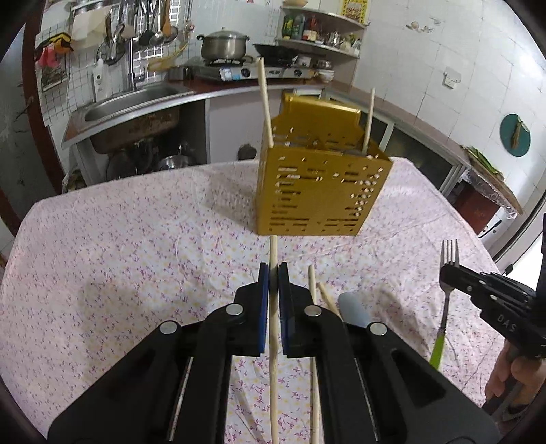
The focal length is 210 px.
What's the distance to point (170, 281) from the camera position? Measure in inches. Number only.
8.4
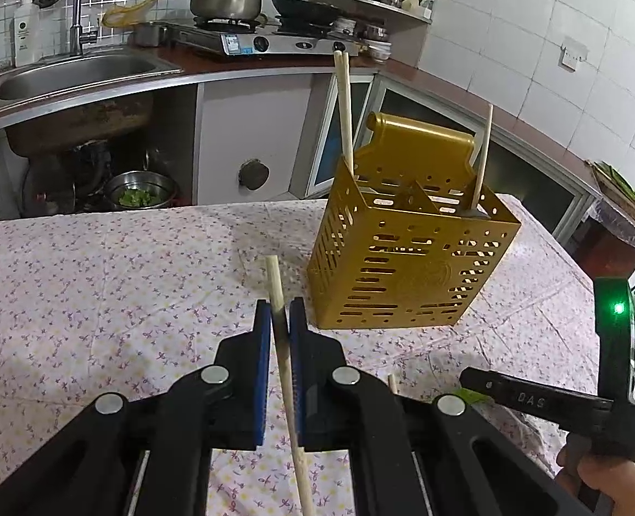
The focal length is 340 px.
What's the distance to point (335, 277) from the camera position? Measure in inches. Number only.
10.2
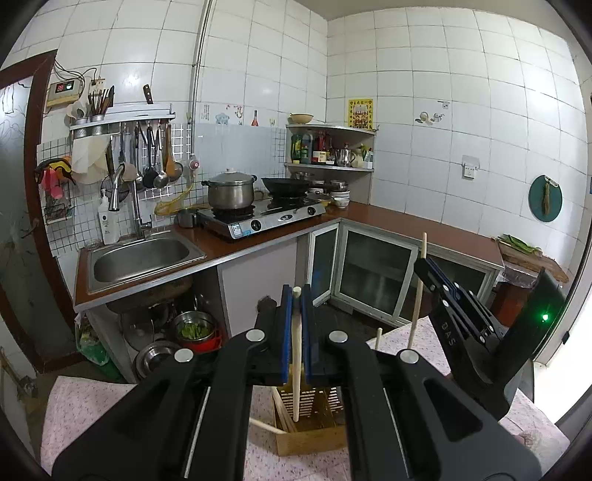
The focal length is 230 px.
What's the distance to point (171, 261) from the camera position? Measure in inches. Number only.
37.9
